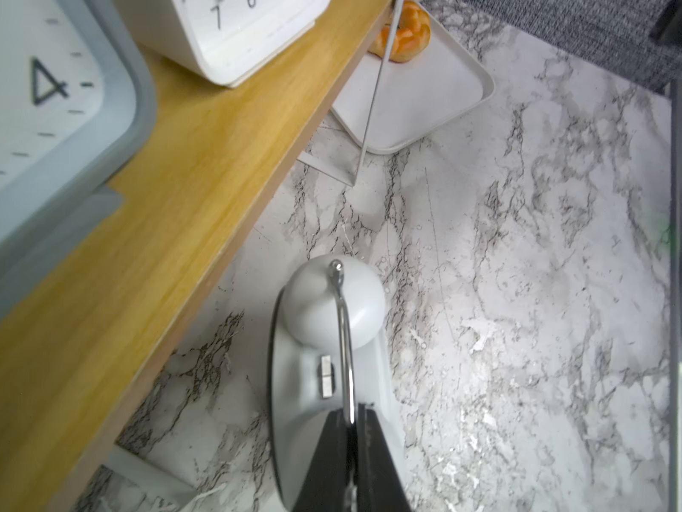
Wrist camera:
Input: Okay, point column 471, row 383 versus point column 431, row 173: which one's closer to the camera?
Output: Point column 471, row 383.
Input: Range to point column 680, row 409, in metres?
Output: 0.252 m.
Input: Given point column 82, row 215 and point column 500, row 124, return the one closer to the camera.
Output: Point column 82, row 215.
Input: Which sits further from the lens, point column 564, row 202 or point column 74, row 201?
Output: Point column 564, row 202.
